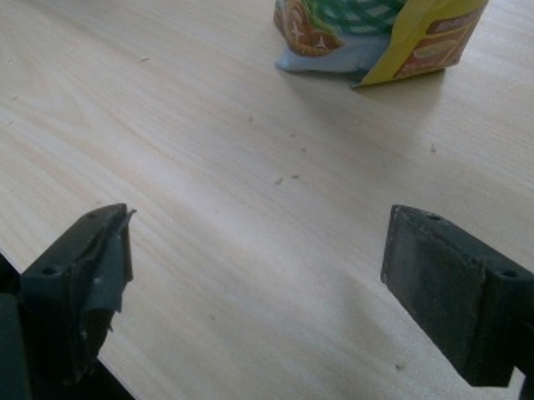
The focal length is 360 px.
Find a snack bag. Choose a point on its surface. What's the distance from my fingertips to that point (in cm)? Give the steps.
Where the fingertips would meet: at (251, 227), depth ~ 11.2 cm
Snack bag: at (384, 39), depth ~ 12.6 cm
Forward = object depth - fingertip depth = 12.6 - 11.2 = 1.4 cm
Right of the fingertips ~ 4.8 cm
Down from the fingertips ~ -6.5 cm
Distance = sqrt(forward**2 + right**2 + down**2) = sqrt(1.4**2 + 4.8**2 + (-6.5)**2) = 8.2 cm
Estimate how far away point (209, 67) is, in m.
0.177
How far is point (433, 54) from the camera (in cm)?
13.7
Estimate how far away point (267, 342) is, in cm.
11.5
